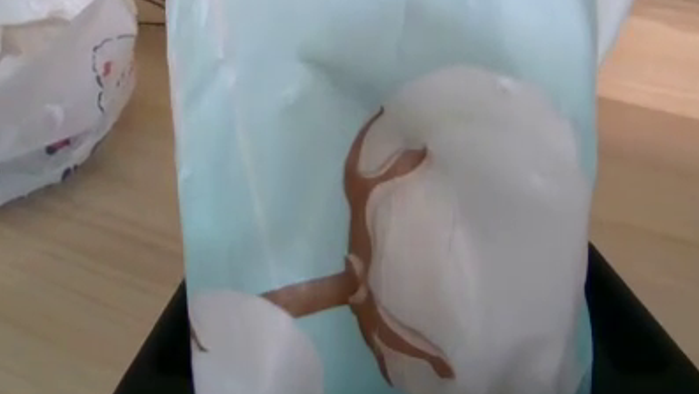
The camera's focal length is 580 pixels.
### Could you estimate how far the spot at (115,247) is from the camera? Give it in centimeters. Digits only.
30.6

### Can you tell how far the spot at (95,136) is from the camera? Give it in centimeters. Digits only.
35.8

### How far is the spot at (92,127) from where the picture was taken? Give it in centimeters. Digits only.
35.9

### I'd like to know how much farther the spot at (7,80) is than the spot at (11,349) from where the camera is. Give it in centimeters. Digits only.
8.0

